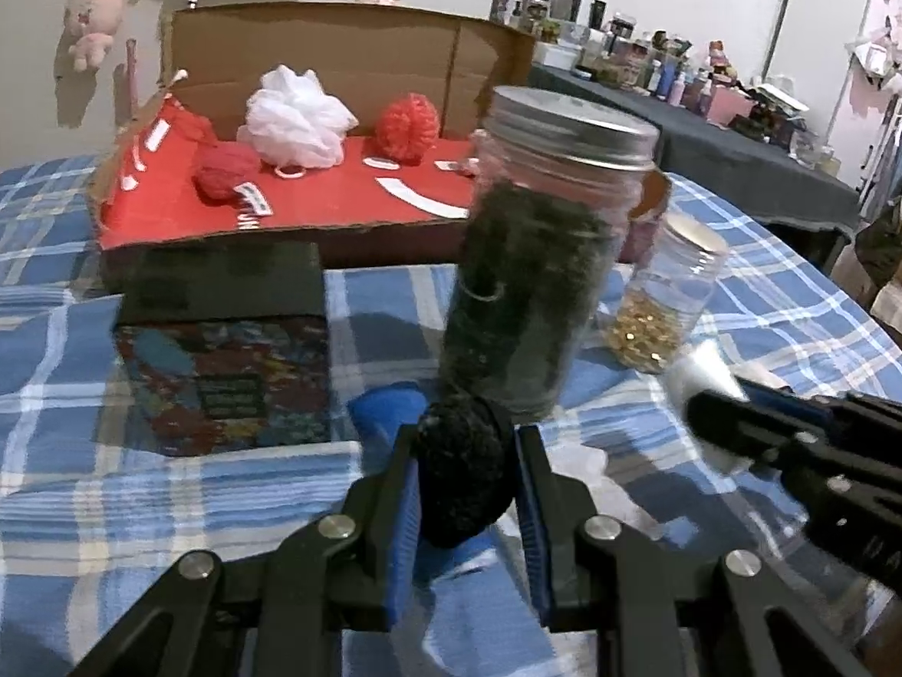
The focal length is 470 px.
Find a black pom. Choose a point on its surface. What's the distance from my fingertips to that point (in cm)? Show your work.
Where the fingertips would meet: at (466, 443), depth ~ 13.1 cm
Black pom: at (464, 454), depth ~ 10.5 cm
Forward = object depth - fingertip depth = 10.5 - 13.1 = -2.6 cm
Right of the fingertips ~ 0.0 cm
Down from the fingertips ~ -0.4 cm
Distance = sqrt(forward**2 + right**2 + down**2) = sqrt((-2.6)**2 + 0.0**2 + (-0.4)**2) = 2.6 cm
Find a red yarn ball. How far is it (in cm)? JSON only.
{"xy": [409, 126], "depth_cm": 38.5}
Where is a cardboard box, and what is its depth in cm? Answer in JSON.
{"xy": [370, 56], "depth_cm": 40.0}
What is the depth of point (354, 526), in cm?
7.8
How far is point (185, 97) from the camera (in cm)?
34.6
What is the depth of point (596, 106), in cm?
15.4
